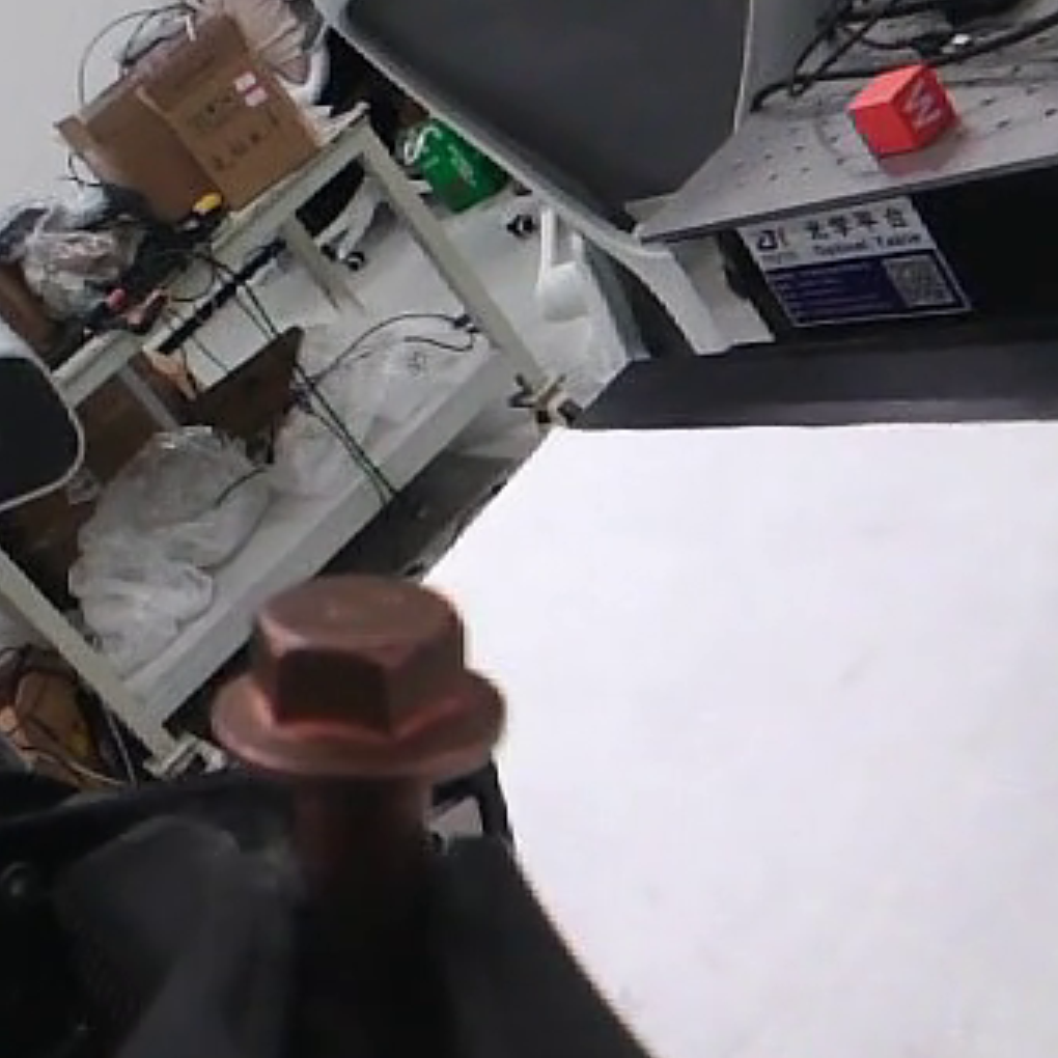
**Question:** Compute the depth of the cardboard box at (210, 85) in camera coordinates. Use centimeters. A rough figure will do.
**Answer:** Around 245 cm.

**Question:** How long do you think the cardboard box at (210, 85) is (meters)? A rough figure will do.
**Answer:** Around 0.27 m.

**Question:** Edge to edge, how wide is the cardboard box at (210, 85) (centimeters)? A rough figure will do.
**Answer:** Around 18 cm.

